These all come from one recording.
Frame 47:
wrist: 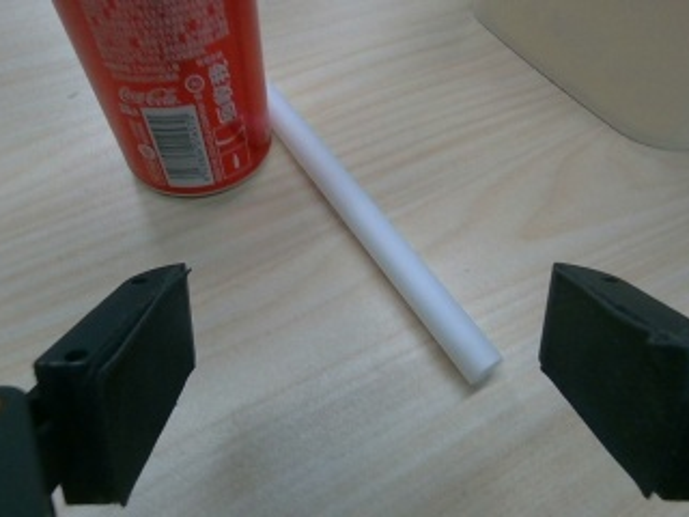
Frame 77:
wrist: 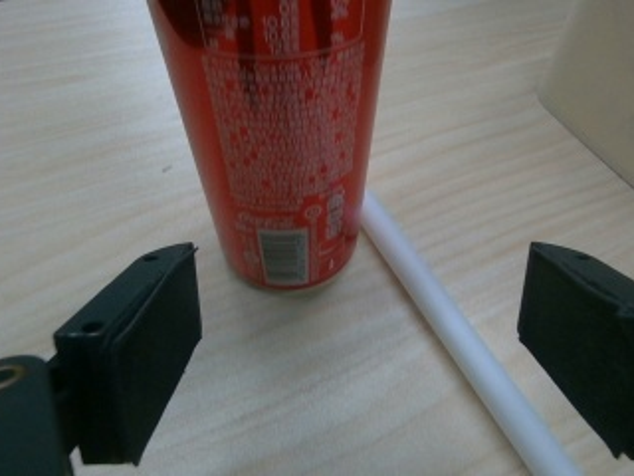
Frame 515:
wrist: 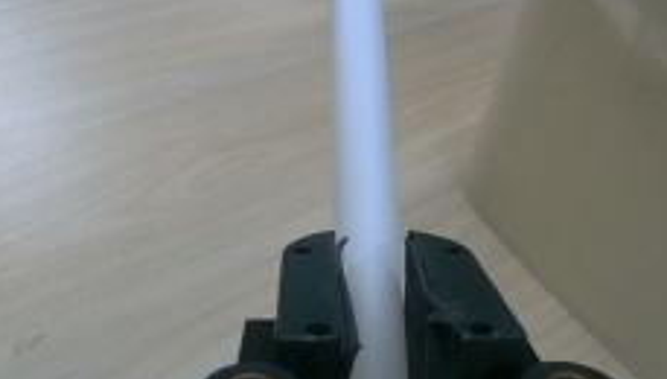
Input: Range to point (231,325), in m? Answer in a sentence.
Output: The z-distance from the camera to point (231,325) is 0.212 m.
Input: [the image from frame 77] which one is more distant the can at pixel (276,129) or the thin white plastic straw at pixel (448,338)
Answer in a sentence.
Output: Between the can at pixel (276,129) and the thin white plastic straw at pixel (448,338), the object deeper in the scene is the thin white plastic straw.
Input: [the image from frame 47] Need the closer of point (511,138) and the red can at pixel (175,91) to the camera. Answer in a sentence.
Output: For point (511,138) versus the red can at pixel (175,91), closer to the camera is the red can at pixel (175,91).
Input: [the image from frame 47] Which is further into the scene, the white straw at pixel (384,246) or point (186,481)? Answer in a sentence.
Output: Of the white straw at pixel (384,246) and point (186,481), the camera is farther from the white straw at pixel (384,246).
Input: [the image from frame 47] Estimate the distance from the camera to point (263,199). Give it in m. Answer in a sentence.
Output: The distance from the camera to point (263,199) comes out to 0.175 m.
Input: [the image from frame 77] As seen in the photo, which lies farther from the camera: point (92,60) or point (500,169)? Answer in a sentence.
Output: Of the pair point (92,60) and point (500,169), the one farther out is point (92,60).
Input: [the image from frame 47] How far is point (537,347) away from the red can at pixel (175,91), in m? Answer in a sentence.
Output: Point (537,347) and the red can at pixel (175,91) are 0.133 m apart.
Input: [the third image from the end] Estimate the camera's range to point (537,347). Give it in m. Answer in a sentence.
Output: Point (537,347) lies at roughly 0.146 m from the camera.
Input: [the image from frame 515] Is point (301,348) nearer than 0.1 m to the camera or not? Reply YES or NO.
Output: YES.
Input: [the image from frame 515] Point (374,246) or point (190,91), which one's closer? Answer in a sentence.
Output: Between point (190,91) and point (374,246), the one closer to the camera is point (374,246).
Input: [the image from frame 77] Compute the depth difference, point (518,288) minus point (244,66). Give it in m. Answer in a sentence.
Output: The extra depth of point (518,288) over point (244,66) is 0.078 m.
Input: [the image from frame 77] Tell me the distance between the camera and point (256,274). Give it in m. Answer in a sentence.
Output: From the look of it, point (256,274) is 0.157 m from the camera.
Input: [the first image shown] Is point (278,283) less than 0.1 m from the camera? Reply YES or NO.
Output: NO.
